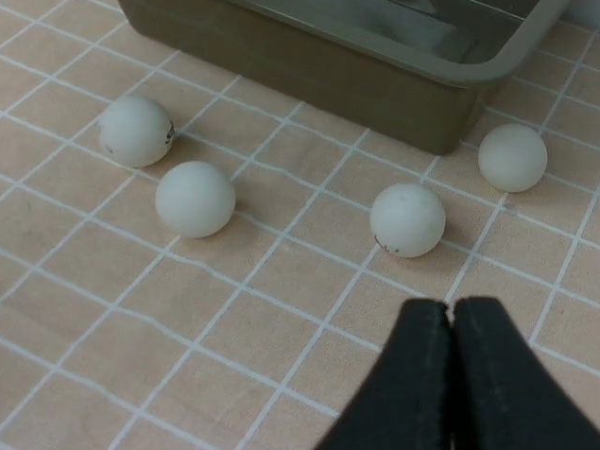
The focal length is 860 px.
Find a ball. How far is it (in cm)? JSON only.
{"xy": [407, 207], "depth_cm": 43.8}
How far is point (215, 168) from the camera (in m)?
0.45
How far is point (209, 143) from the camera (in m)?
0.51
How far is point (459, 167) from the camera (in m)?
0.52
